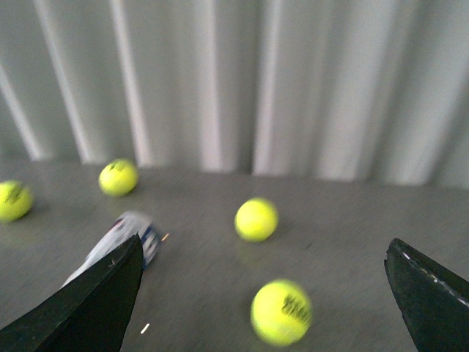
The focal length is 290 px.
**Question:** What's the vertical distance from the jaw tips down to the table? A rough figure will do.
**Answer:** 27 cm.

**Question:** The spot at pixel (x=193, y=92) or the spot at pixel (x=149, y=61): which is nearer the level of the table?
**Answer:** The spot at pixel (x=193, y=92).

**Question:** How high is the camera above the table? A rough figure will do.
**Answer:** 34 cm.

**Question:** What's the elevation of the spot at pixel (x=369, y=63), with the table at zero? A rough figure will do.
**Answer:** 26 cm.

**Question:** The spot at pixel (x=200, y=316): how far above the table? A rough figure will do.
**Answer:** 0 cm.

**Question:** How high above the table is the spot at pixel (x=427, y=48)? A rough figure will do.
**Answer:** 28 cm.

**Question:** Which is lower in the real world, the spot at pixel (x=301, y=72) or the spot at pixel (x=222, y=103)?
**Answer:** The spot at pixel (x=222, y=103).

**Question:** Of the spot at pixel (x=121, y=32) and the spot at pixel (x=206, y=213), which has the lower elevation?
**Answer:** The spot at pixel (x=206, y=213).

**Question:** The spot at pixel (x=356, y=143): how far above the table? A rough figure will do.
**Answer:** 9 cm.

